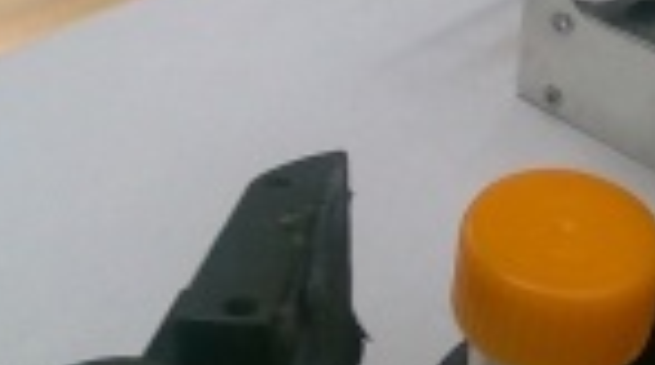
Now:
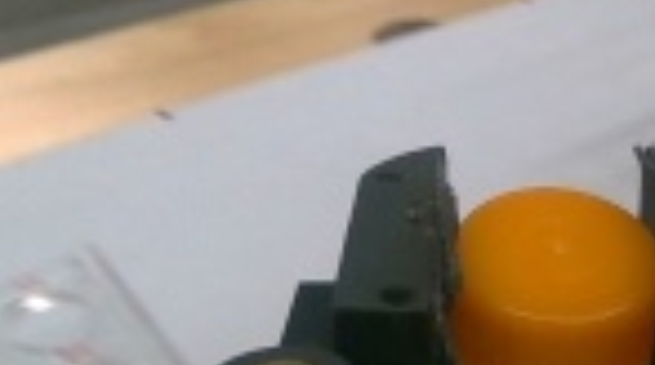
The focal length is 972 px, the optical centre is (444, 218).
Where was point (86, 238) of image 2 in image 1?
out of view
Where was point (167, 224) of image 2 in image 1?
out of view
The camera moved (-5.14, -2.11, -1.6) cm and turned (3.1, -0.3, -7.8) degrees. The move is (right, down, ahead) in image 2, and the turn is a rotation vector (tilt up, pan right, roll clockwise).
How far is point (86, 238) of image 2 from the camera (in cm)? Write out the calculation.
In image 1: out of view, so can't triangulate
Depth by eye: about 33.0 cm
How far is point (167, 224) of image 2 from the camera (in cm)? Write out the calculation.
In image 1: out of view, so can't triangulate
Depth by eye: about 33.9 cm
